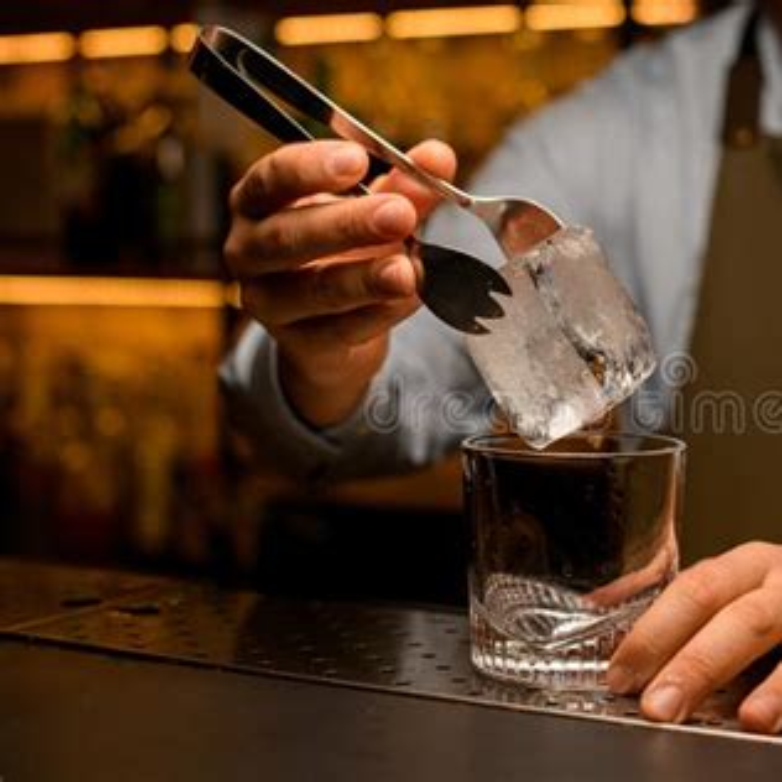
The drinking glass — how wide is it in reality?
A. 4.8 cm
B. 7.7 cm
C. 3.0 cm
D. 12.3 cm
B. 7.7 cm
